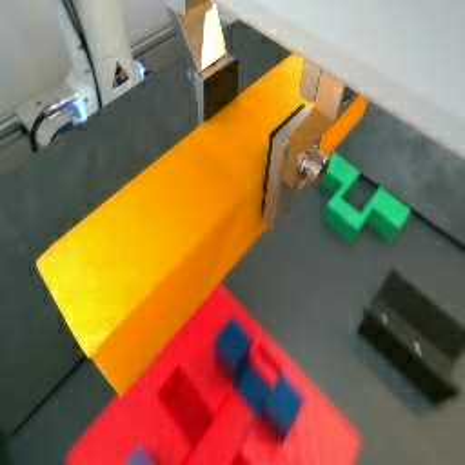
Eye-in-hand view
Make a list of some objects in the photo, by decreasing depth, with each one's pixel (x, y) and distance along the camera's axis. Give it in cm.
1. green puzzle piece: [382, 211], 49.7 cm
2. black bracket: [420, 338], 41.5 cm
3. red puzzle board: [184, 409], 36.7 cm
4. blue puzzle piece: [251, 385], 34.8 cm
5. blue puzzle piece: [233, 344], 30.8 cm
6. blue puzzle piece: [282, 409], 27.6 cm

